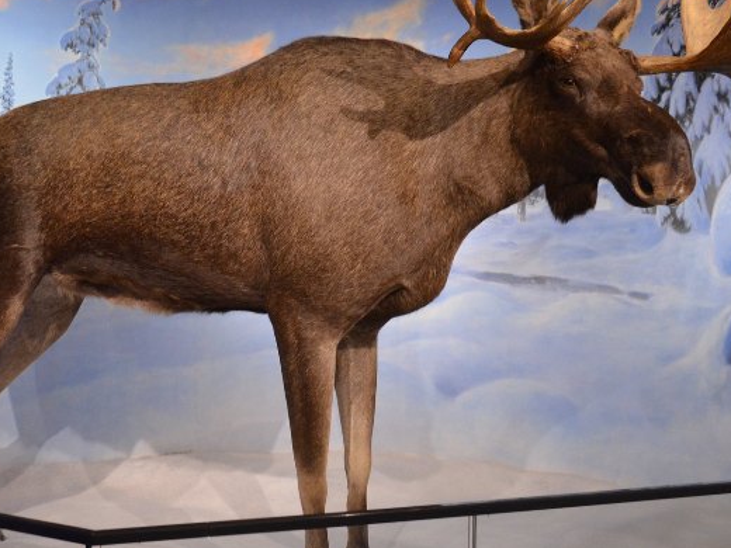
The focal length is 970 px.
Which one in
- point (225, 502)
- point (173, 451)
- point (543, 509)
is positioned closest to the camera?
point (543, 509)

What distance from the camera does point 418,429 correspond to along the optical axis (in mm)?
6016

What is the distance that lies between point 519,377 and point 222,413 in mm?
1833

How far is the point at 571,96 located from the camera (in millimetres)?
3185

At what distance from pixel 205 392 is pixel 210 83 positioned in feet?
9.23

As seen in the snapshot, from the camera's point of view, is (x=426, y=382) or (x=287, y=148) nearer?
(x=287, y=148)

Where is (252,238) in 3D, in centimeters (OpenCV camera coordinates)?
(-40, -13, 340)

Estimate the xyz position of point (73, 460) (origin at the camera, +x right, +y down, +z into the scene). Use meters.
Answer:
(-1.76, 1.13, 5.72)

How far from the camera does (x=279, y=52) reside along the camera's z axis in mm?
3654

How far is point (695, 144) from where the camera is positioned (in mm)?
5253

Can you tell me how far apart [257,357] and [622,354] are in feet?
7.15

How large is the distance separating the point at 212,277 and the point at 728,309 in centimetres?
286

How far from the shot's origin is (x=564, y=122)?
3219mm

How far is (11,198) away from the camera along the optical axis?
3686mm

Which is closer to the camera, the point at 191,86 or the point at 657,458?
the point at 191,86

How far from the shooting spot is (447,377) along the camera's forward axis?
235 inches

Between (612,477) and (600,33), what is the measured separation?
9.79 ft

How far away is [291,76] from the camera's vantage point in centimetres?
350

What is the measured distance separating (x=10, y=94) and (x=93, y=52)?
0.55 meters

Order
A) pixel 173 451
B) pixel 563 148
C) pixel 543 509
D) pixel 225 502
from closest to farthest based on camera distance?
pixel 543 509 < pixel 563 148 < pixel 225 502 < pixel 173 451

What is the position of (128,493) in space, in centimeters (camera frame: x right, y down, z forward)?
(-127, 118, 509)

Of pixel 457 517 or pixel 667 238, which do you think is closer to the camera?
pixel 457 517

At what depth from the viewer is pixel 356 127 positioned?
11.0 feet
